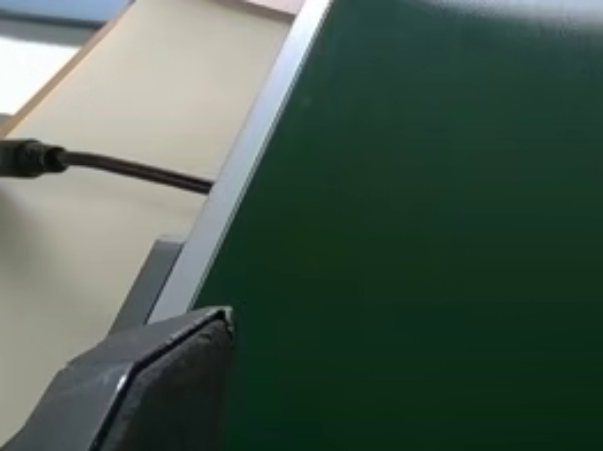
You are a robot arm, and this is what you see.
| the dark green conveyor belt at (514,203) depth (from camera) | 15.1 cm |
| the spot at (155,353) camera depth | 8.5 cm |
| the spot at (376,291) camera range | 14.7 cm |
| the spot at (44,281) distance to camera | 23.8 cm |
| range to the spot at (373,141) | 17.1 cm |
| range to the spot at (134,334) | 9.2 cm |
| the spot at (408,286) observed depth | 14.6 cm |
